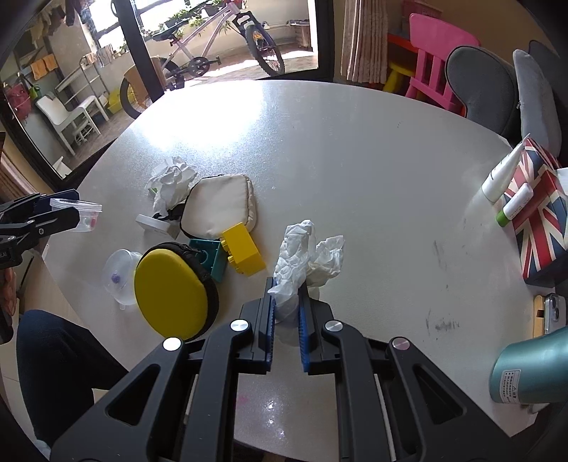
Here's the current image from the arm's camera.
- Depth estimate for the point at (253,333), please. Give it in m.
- 0.075 m
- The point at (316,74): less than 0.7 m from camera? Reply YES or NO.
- NO
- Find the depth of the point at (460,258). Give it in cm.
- 16.4 cm
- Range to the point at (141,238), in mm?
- 217 mm
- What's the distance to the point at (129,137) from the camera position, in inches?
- 14.3 in
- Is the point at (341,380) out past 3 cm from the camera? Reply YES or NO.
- YES
